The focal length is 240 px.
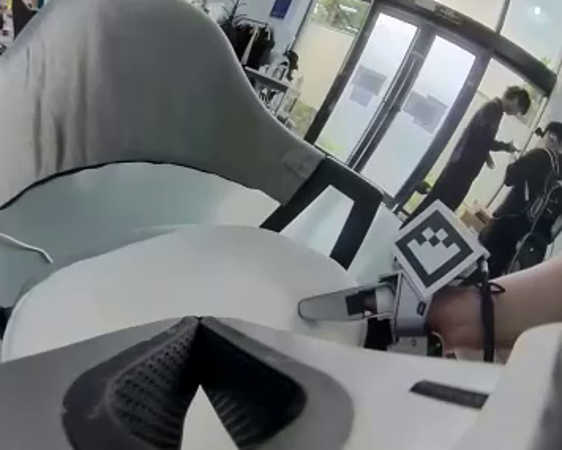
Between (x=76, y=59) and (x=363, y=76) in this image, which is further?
(x=363, y=76)

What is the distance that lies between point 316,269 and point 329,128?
343.7 centimetres

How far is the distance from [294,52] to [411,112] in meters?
1.73

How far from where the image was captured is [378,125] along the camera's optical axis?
10.220 feet

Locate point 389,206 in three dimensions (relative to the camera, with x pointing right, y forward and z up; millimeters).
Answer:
(1475, 3346, 237)

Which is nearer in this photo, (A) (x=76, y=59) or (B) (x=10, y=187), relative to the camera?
(B) (x=10, y=187)

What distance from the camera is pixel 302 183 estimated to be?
41.1 centimetres

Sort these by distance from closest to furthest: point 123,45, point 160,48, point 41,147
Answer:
point 41,147 → point 123,45 → point 160,48

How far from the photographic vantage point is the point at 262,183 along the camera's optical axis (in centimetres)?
41.3

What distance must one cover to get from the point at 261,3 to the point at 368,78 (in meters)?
1.96

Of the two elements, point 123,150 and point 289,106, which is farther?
point 289,106

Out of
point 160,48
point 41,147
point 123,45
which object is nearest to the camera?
point 41,147

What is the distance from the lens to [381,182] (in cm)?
331.1

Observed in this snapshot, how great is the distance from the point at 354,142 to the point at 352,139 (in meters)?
0.05

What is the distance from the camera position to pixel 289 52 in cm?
295.3

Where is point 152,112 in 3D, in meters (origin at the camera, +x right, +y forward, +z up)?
(-0.175, 0.283, 0.163)

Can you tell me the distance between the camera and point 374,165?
3284mm

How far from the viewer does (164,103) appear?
11.42 inches

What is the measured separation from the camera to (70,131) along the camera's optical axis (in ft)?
0.62

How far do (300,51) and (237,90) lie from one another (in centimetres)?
367.1

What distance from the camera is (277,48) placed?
3.02 m

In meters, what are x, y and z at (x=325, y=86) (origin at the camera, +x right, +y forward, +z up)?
(0.736, 3.210, 1.929)

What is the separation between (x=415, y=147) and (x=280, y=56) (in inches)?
85.29
